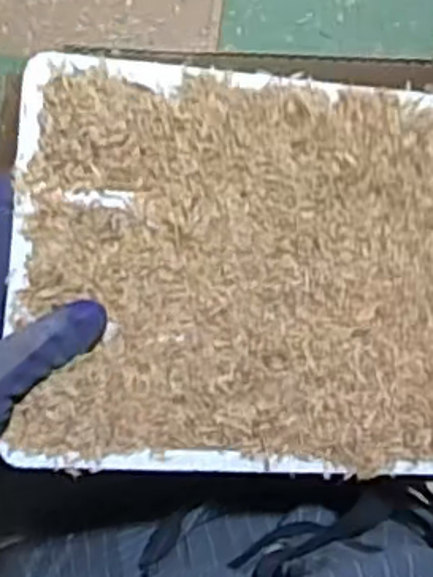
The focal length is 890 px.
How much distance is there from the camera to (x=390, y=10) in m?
0.65

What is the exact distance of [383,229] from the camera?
1.365ft

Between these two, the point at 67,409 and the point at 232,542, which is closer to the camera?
the point at 67,409

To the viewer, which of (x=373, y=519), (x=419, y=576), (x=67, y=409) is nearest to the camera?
(x=419, y=576)

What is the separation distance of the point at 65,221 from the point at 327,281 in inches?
4.79

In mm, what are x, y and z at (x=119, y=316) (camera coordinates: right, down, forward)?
(-43, 12, 398)

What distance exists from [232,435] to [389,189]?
5.33 inches

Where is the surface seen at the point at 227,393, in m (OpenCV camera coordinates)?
(0.005, 0.048, 0.405)

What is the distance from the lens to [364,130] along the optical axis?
16.26 inches

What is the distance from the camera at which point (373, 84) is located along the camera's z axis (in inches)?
16.77

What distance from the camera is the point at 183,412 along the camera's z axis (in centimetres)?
40.3

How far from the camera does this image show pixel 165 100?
1.316ft

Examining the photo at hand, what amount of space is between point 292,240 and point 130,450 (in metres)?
0.12

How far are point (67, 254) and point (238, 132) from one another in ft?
0.31

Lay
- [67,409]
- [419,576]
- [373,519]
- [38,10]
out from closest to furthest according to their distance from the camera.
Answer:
[419,576]
[67,409]
[373,519]
[38,10]

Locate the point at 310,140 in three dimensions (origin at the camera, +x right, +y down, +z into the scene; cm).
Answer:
(4.3, -6.8, 41.0)

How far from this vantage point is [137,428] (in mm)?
400

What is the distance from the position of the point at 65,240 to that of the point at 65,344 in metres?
0.05

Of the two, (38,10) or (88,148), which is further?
(38,10)

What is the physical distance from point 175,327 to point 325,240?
0.08 meters

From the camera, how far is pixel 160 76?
1.327 feet

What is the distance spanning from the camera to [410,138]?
0.41 meters
